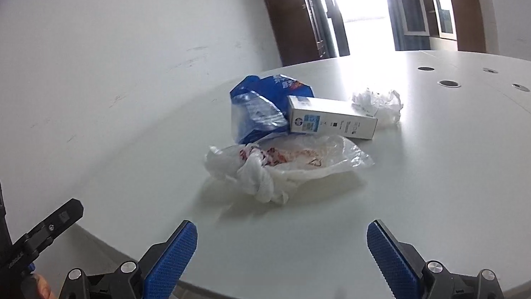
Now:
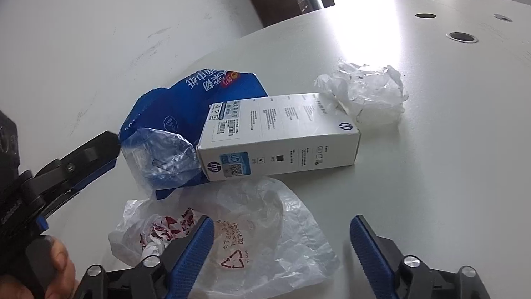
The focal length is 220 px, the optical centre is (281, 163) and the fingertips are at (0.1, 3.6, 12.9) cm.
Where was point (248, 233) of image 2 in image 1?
[321, 152]
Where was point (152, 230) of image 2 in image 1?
[251, 149]
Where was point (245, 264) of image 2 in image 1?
[322, 164]
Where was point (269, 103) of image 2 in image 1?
[324, 100]
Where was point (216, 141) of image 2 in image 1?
[303, 108]
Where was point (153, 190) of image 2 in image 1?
[253, 129]
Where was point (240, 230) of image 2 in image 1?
[316, 152]
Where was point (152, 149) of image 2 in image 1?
[256, 106]
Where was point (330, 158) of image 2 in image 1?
[360, 131]
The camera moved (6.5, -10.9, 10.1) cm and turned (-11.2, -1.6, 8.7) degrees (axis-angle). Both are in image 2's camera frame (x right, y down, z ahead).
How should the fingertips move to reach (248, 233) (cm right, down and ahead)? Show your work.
In image 1: (321, 152)
Lens distortion: small
Corrected for the turn = (321, 152) rotated by (11.2, 1.6, -8.7) degrees = (323, 101)
Parallax in y = 101 − 233 = -132 px
Pixels from centre = 101 − 163 = -62 px
Depth = (focal length × move down − pixels from centre × move ahead) / parallax = (220 × (-10.9) − (-62) × 10.1) / (-132) = (-2398 − (-626.2)) / (-132) = -1771.8 / (-132) = 13.4 cm
Right of the camera ≈ -2.1 cm
Down from the camera ≈ 4.5 cm
From the fingertips = (right, down, depth) − fingertips = (-2.1, 4.5, 13.4) − (0.1, 3.6, 12.9) = (-2.2, 0.9, 0.5) cm
Between the fingers? maybe
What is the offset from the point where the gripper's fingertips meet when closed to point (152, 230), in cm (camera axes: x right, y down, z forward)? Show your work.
In image 1: (251, 149)
Lens distortion: too large to triangulate
Depth by eye ≈ 14.1 cm
Right of the camera ≈ -9.9 cm
Down from the camera ≈ 5.2 cm
From the fingertips = (right, down, depth) − fingertips = (-9.9, 5.2, 14.1) − (0.1, 3.6, 12.9) = (-10.0, 1.6, 1.2) cm
Between the fingers? no
